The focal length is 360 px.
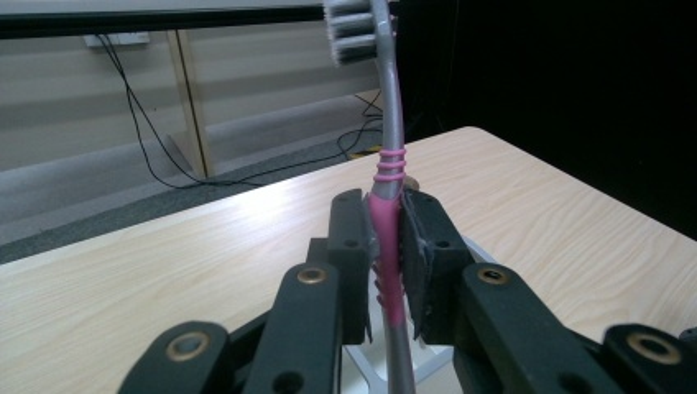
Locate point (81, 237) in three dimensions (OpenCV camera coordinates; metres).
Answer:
(-0.933, 0.139, 1.234)

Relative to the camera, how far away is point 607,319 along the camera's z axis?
1.124 feet

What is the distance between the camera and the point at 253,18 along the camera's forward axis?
966 millimetres

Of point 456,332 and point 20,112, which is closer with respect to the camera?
point 456,332

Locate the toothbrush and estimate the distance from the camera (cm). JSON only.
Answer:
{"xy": [388, 206], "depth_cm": 9.8}

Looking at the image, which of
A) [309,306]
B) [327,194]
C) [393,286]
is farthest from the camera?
[327,194]

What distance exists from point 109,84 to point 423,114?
1.19 metres

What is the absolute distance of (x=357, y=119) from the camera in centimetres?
212.3

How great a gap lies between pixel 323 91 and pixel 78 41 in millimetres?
954

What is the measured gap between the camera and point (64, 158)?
1192mm

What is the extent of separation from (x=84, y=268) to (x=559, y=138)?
1.23m

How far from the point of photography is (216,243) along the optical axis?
0.38 metres

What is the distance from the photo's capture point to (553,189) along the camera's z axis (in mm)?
516

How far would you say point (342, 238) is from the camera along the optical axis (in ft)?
0.27

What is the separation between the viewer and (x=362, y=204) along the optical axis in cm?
9.9

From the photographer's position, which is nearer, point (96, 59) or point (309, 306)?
point (309, 306)

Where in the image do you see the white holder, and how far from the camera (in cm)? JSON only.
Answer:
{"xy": [370, 366], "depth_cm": 17.6}

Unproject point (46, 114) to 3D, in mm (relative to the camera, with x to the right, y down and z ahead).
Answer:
(-936, -258, 1097)

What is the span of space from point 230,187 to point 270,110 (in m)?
0.39
